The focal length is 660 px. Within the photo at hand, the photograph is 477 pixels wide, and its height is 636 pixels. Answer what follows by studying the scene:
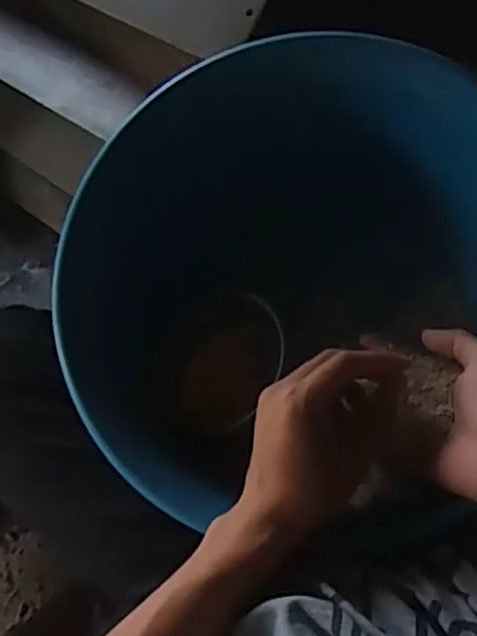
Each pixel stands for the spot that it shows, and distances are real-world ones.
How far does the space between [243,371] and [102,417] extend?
11.8cm

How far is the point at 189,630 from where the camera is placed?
37.5 cm

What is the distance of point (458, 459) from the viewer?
0.409 meters

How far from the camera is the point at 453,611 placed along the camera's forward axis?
37.4cm

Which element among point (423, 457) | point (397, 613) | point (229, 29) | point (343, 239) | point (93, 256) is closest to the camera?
point (397, 613)

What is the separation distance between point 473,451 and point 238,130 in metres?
0.296

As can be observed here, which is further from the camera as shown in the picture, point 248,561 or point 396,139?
point 396,139

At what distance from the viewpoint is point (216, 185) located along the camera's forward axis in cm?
52.3

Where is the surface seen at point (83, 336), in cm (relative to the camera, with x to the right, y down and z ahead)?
(-11.3, 1.4, 49.4)

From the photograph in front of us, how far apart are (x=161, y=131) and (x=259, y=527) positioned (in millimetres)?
298

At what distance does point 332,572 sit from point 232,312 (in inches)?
8.76

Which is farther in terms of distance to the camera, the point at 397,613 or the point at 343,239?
the point at 343,239

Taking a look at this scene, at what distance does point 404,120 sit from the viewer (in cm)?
53.4

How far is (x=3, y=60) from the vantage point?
36.66 inches

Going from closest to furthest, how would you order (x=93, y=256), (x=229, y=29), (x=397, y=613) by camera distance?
(x=397, y=613)
(x=93, y=256)
(x=229, y=29)

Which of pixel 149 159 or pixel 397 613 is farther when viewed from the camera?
pixel 149 159

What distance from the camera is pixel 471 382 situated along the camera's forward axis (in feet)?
1.385

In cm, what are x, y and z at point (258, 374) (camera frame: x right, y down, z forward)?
(1.7, 4.7, 54.4)

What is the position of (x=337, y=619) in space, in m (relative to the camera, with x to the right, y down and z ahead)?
(0.055, 0.169, 0.357)

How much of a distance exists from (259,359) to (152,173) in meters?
0.167

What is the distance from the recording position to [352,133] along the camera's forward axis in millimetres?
538

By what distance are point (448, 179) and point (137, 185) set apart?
24.7 cm

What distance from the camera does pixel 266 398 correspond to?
430 millimetres
